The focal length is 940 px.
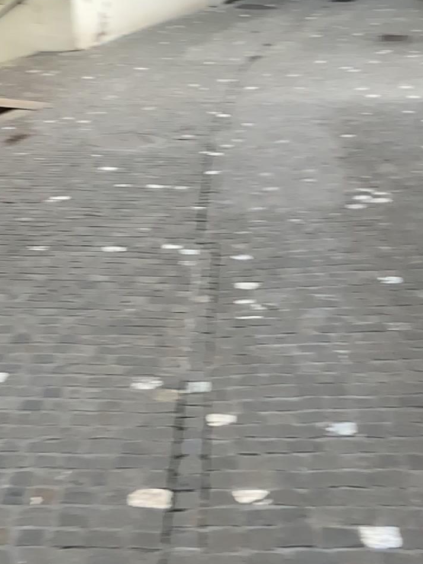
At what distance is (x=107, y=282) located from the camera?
15.4ft

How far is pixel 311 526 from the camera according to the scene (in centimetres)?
268

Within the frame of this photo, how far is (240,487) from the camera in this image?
290 centimetres

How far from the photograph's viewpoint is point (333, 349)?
3.89 m

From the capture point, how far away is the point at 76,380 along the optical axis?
11.9 feet

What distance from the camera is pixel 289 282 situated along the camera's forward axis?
467 cm

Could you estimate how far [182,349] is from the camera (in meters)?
3.93

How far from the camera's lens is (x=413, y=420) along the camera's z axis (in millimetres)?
3288

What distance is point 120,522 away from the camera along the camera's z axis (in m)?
2.71
